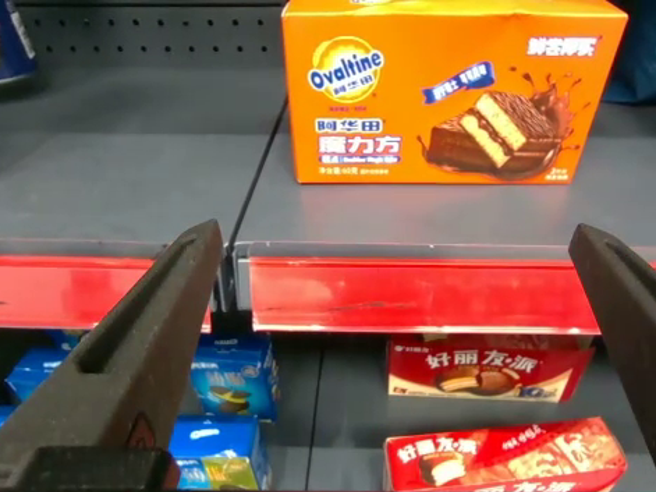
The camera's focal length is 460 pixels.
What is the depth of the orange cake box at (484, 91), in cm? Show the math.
True span: about 17.0 cm
Endpoints: (289, 91), (600, 91)
Span in the image = 600 - 289 = 311 px
Distance = focal length * true span / span in the image = 460 * 17.0 / 311 = 25.1 cm
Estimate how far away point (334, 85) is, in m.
0.237
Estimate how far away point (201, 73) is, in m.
0.442
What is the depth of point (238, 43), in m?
0.444
